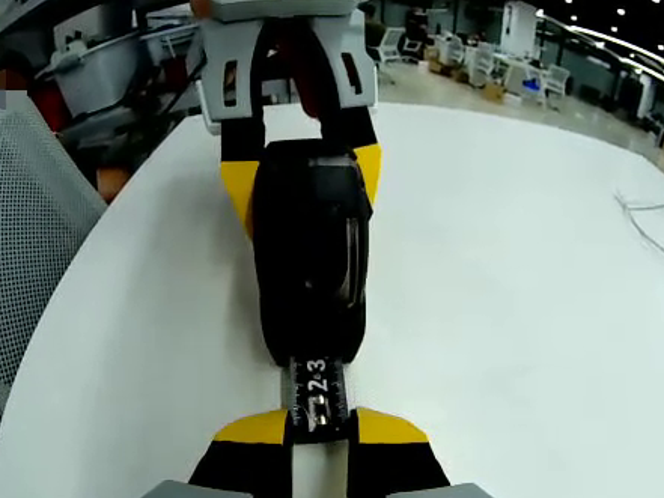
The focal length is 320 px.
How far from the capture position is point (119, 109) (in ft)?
2.887

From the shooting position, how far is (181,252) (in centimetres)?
19.7

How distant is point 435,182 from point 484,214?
5.6 cm

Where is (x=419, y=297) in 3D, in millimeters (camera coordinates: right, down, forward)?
(49, 27, 175)

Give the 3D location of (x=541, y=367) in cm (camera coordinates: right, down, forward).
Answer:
(11.3, 6.4, 13.7)

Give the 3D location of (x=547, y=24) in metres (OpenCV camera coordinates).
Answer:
(3.452, -3.547, 3.233)

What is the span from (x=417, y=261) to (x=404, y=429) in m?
0.126

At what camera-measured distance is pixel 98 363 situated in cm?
12.9

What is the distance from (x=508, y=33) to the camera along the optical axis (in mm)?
3565

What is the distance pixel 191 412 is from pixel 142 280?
0.098m

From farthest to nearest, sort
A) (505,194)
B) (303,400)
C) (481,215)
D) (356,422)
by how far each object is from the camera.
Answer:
(505,194)
(481,215)
(303,400)
(356,422)

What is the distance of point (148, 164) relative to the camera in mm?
312

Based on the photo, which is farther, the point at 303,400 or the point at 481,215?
the point at 481,215

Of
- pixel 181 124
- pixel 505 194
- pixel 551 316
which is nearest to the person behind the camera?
pixel 551 316

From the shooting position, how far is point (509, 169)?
12.41 inches

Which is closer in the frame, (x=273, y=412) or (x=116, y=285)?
(x=273, y=412)

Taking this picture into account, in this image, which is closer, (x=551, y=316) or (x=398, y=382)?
(x=398, y=382)

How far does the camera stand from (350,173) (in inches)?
4.47

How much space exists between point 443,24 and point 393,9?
2.744ft

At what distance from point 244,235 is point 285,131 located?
22.3cm

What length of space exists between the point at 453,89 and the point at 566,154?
3666 mm

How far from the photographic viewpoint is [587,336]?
0.149 metres

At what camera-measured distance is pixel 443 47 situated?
362.2 cm
